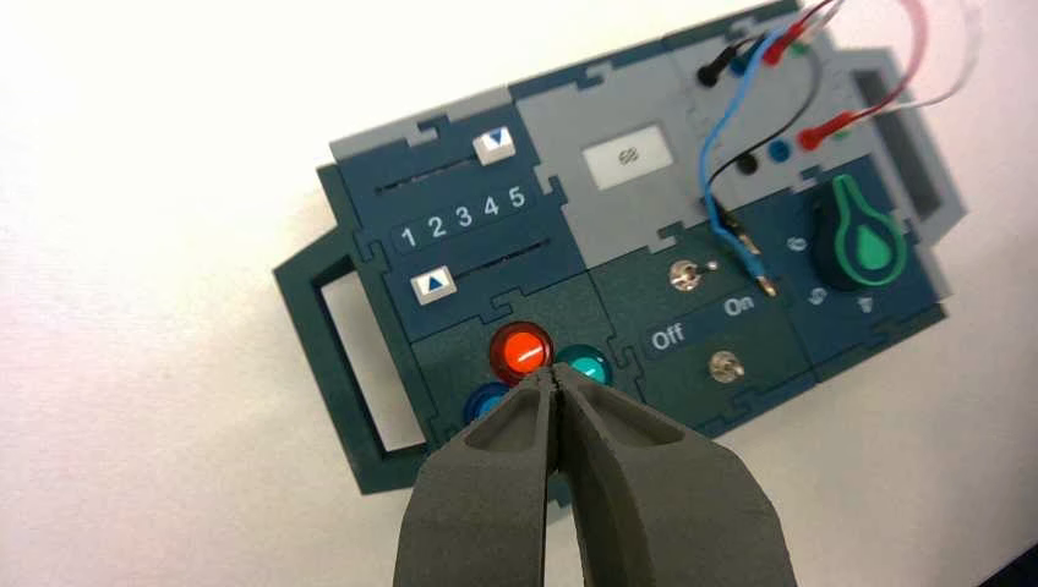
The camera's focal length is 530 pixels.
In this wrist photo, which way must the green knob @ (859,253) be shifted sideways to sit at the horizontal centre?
Left.
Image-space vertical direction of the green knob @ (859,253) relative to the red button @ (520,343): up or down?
Up.
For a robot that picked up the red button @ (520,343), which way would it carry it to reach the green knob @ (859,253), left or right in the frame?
Right.
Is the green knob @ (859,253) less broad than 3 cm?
No.
